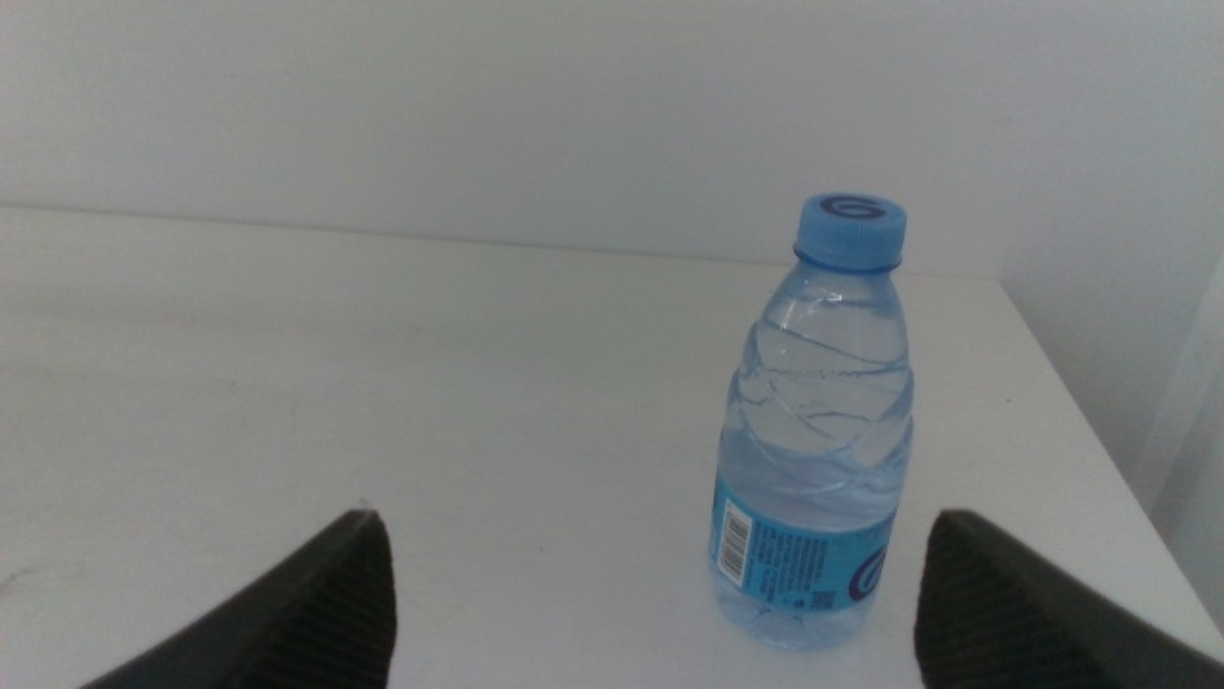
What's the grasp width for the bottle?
About 6.0 centimeters.
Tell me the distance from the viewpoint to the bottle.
About 26.6 centimeters.
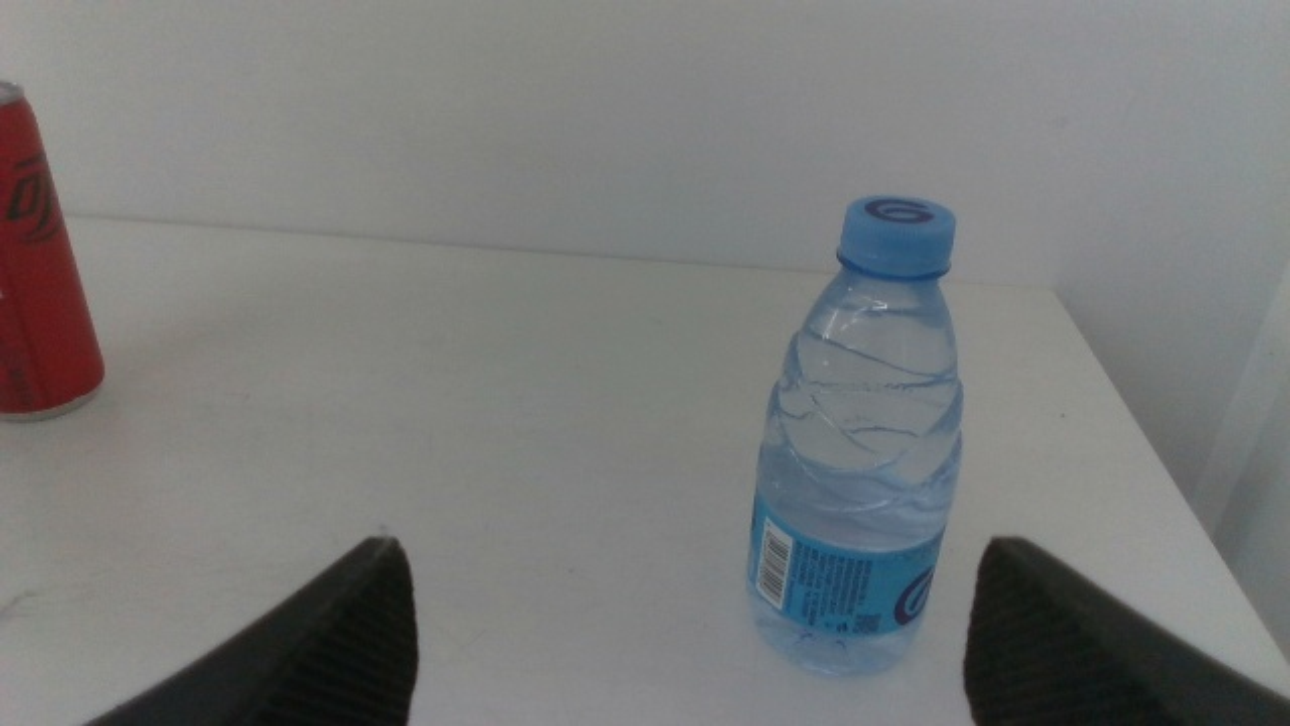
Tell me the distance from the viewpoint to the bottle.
About 26.7 centimeters.
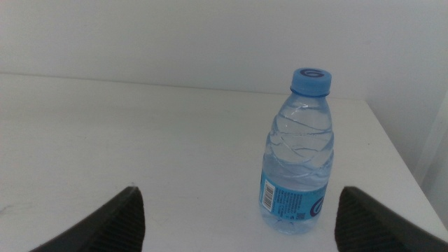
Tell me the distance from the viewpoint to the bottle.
About 26.8 centimeters.
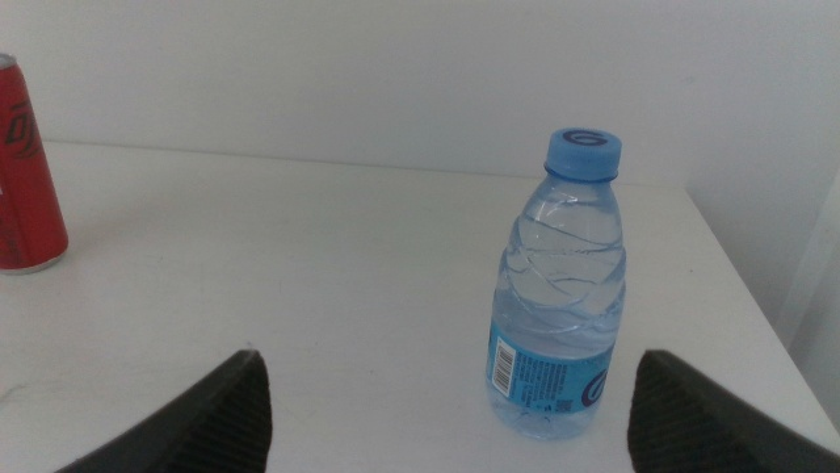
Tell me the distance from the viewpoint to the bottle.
About 26.9 centimeters.
